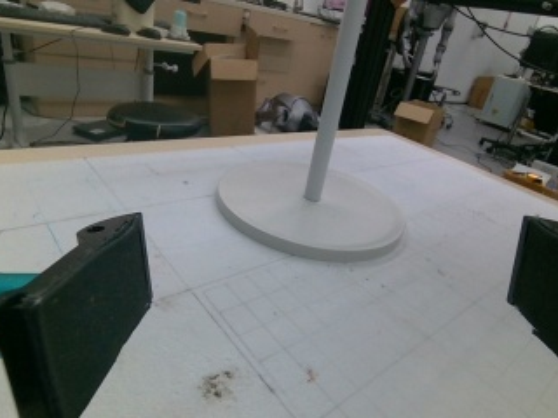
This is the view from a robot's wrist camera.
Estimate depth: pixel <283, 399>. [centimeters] approx. 21.0 cm
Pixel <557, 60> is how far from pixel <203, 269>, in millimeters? approx. 4036 mm
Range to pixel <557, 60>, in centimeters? approx. 318.7 cm
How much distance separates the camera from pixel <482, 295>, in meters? approx. 0.334 m
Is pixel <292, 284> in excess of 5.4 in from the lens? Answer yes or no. yes
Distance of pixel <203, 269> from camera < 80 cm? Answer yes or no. yes
